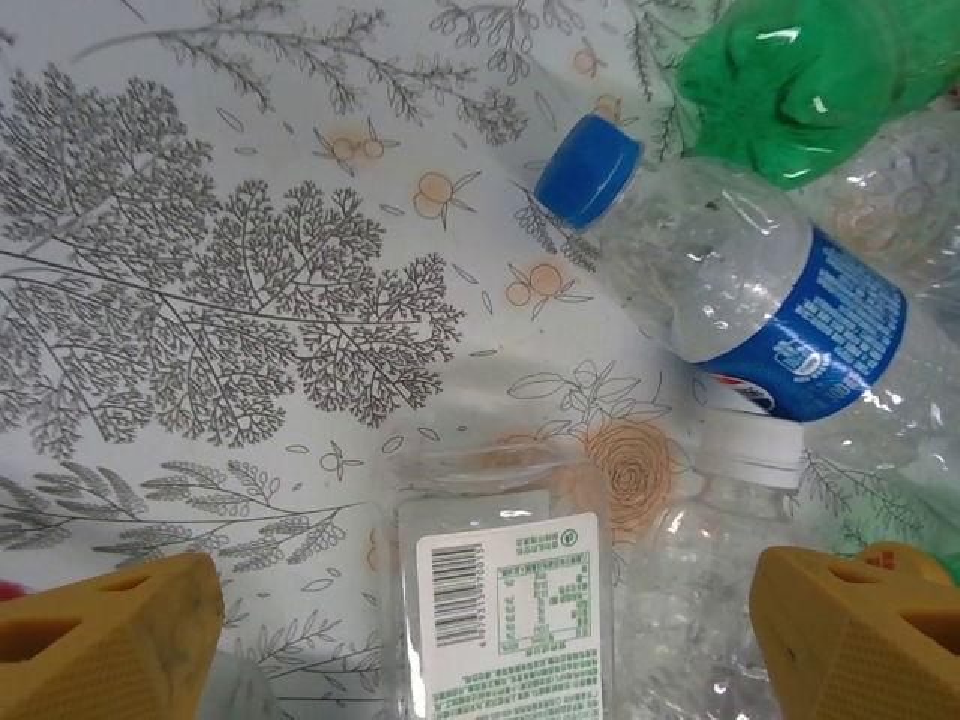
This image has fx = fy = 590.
Turn the picture a full 360 degrees. Is the white cap at (738,447) now to the left or right of the white barcode label at (503,608)?
right
If someone behind the camera can't find the white cap at (738,447), should I say check to the left or right of the white barcode label at (503,608)?
right
Suppose the image is mirrored across its vertical midline. Is the blue label at (780,338) then left or right of centre?
left
With y growing downward, would a filter keeping objects whose y is smaller than the y of the white barcode label at (503,608) keep the blue label at (780,338)?
yes
If the next step is grabbing the blue label at (780,338), which way, left or right in the camera image, should the gripper head?
right
